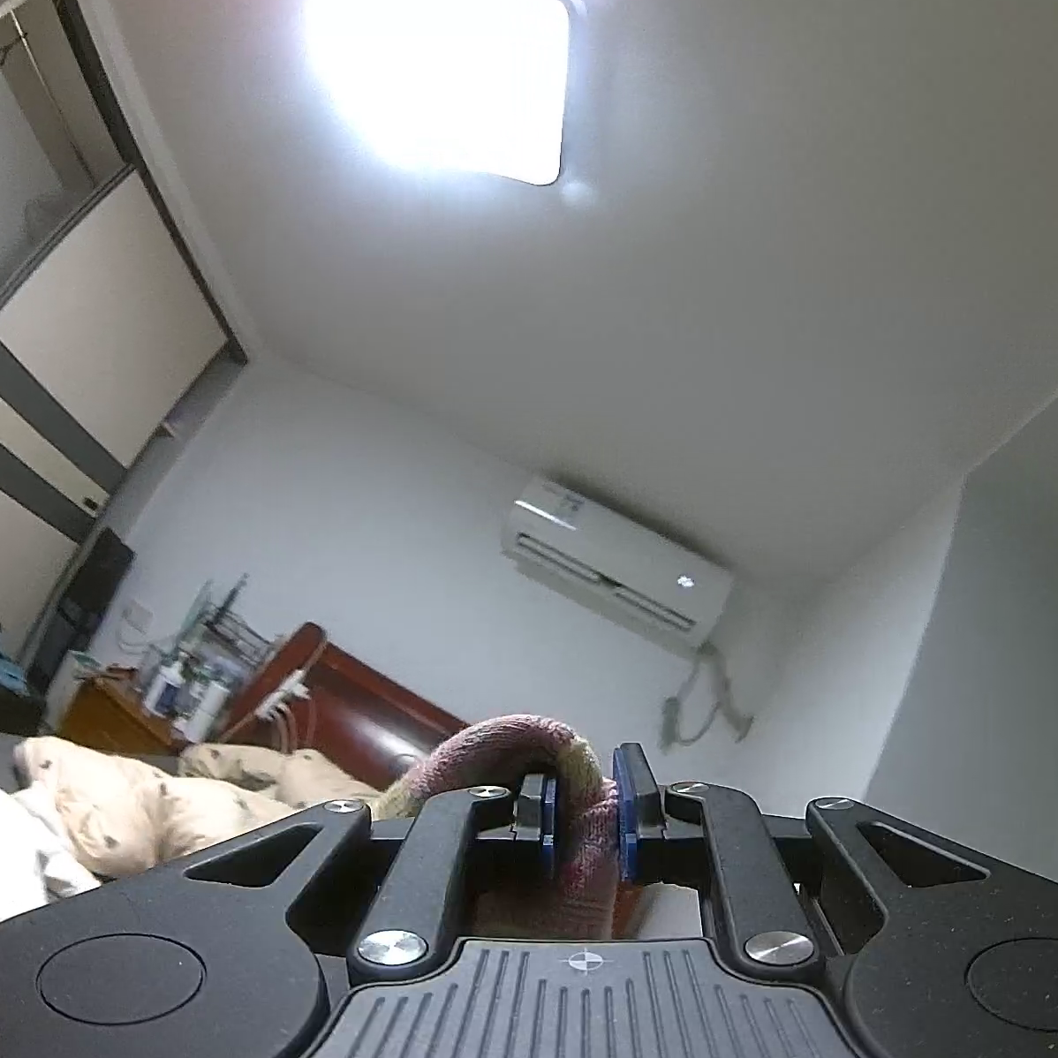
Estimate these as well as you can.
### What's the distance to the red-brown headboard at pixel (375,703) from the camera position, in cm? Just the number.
215.4

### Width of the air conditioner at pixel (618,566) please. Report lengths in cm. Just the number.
35.5

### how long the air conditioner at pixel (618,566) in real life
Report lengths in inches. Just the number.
33.9

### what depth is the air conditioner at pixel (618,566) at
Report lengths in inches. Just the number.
92.5

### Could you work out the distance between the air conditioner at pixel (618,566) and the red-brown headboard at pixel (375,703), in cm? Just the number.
97.3

